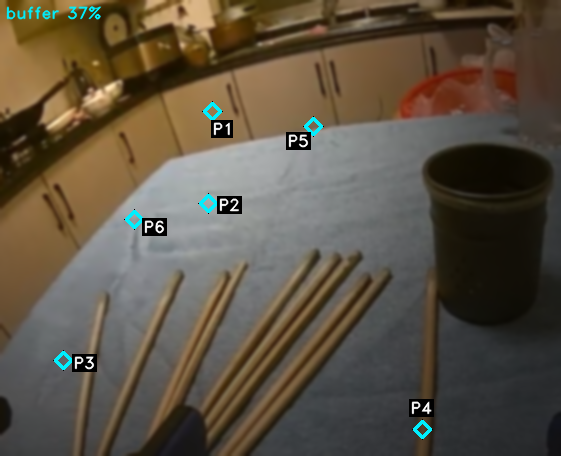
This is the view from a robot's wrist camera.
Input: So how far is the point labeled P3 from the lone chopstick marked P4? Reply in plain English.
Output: Close to 12.8 inches.
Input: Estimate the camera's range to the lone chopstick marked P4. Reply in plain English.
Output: The camera is 8.0 inches from the lone chopstick marked P4.
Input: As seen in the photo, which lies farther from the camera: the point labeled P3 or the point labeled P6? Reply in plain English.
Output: Looks like the point labeled P6.
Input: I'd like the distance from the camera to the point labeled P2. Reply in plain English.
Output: Roughly 21.7 inches from the viewpoint.
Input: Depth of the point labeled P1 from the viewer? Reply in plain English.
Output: It's 68.5 inches away.
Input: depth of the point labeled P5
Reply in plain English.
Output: Looks like 65.8 inches.
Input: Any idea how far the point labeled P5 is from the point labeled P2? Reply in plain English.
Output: 47.3 inches
